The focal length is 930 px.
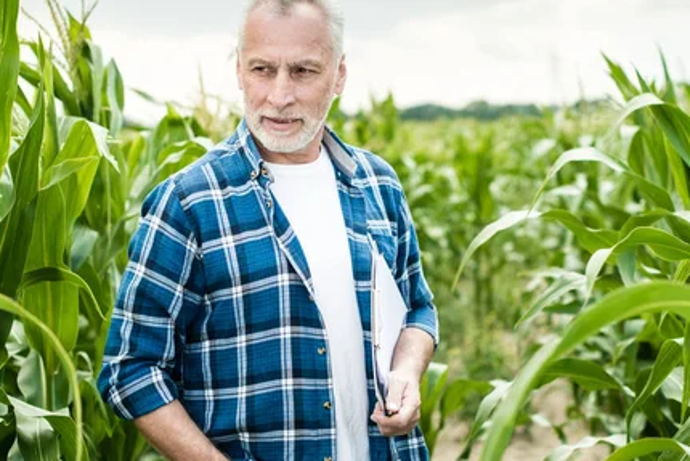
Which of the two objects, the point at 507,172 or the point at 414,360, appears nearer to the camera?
the point at 414,360

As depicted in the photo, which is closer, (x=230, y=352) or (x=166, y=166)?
(x=230, y=352)

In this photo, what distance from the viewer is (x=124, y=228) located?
8.04ft

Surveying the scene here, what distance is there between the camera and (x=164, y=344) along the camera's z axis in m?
1.79

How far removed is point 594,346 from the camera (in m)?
3.95

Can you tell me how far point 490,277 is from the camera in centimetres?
620

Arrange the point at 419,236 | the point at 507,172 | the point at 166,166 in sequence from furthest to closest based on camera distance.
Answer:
the point at 507,172 → the point at 419,236 → the point at 166,166

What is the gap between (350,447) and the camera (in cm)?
189

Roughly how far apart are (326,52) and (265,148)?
0.24 m

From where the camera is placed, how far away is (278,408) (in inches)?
72.2

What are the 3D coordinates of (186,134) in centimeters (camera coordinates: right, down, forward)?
(-56, -34, 328)

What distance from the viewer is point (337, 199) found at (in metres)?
1.98

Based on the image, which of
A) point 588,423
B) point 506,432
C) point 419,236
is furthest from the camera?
point 419,236

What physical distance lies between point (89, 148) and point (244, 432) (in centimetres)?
70

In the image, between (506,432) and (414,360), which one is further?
(414,360)

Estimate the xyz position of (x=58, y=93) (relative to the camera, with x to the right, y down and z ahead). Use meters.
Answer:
(-0.79, -0.38, 2.55)

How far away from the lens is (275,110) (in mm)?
1853

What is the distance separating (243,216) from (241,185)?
0.07 meters

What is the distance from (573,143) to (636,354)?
3170 mm

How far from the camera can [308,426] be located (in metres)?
1.83

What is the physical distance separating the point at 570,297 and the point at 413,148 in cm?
467

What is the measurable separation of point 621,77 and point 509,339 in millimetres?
3902

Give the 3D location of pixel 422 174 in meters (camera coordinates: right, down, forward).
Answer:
(0.55, -0.40, 6.61)
